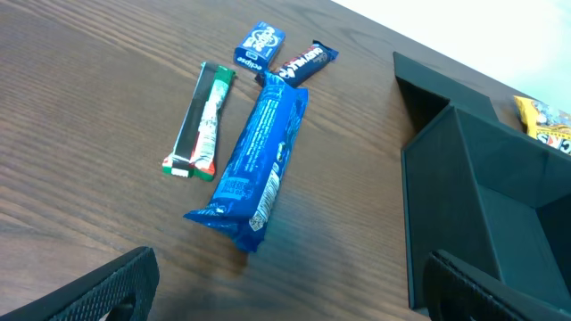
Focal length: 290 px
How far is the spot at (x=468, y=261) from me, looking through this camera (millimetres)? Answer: 209 millimetres.
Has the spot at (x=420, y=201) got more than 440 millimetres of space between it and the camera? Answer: No.
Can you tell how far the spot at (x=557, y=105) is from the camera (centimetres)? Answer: 63.4 centimetres.
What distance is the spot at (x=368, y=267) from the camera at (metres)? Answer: 0.239 metres.
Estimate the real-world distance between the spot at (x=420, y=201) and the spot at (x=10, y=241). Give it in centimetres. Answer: 31.7 centimetres.
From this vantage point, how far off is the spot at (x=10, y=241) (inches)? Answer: 6.6 inches.
